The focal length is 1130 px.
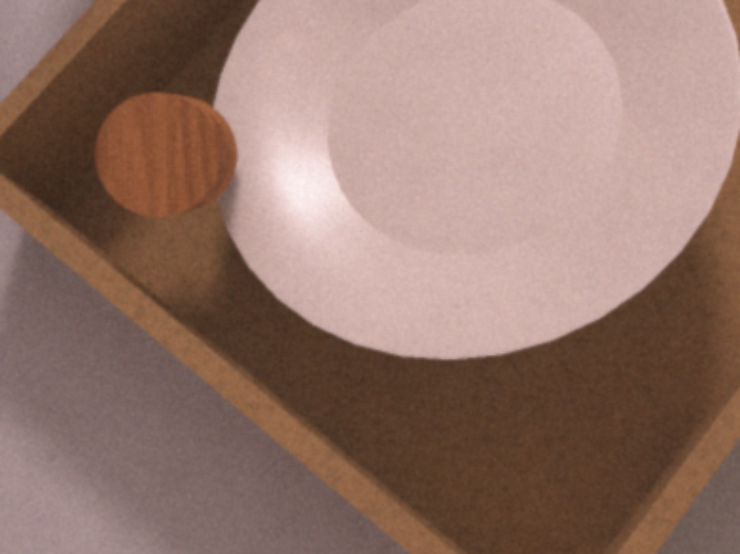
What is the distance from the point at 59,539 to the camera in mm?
488

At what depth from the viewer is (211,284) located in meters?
0.50

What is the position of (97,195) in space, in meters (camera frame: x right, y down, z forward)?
(-0.122, -0.037, 0.519)

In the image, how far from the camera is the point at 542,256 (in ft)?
1.38

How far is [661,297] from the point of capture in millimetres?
474

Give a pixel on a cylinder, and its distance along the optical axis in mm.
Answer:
(165, 154), 420 mm

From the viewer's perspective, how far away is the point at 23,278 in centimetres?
51.8

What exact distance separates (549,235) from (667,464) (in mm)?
111

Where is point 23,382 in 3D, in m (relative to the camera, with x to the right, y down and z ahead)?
(-0.150, 0.046, 0.506)

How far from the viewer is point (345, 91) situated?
0.48 meters

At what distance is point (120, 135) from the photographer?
42.0cm

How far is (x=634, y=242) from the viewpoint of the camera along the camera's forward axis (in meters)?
0.41
